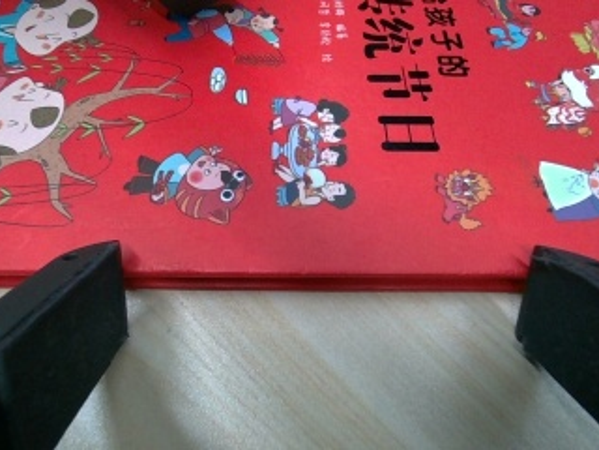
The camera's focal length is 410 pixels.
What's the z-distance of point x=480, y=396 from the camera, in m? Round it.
It's 0.10 m away.
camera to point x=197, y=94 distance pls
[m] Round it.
The depth is 0.12 m.
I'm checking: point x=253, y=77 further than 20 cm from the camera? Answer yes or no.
No
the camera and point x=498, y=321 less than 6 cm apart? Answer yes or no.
No
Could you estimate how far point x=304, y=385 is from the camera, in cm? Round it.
Approximately 9 cm.
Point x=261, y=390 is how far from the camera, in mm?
About 93 mm.
